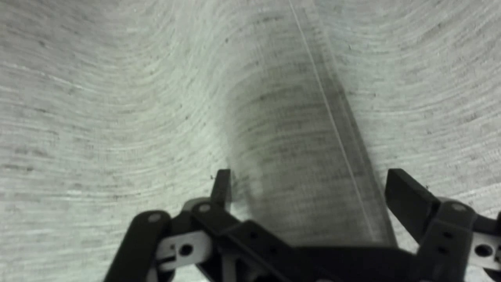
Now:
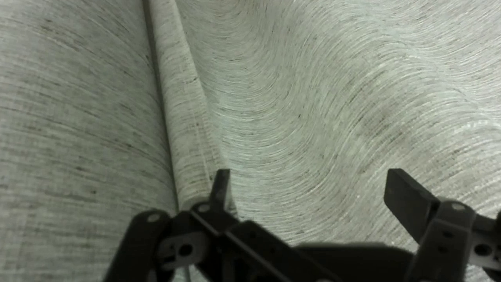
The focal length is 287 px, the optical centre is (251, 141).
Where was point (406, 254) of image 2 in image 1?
on the gripper
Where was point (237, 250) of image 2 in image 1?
on the gripper
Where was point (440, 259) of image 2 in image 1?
on the gripper
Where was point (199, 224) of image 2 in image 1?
on the gripper
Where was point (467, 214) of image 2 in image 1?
on the gripper
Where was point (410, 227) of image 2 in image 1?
on the gripper
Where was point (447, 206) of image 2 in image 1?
on the gripper
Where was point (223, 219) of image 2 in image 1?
on the gripper
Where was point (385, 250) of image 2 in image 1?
on the gripper
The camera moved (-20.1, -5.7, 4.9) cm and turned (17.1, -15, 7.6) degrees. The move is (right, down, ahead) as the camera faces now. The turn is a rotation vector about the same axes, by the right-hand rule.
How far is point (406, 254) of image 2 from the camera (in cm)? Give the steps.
In image 1: it moves with the camera, so can't triangulate
Estimated depth ≈ 9.2 cm
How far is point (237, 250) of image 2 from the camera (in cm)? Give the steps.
In image 1: it moves with the camera, so can't triangulate
Estimated depth ≈ 8.9 cm
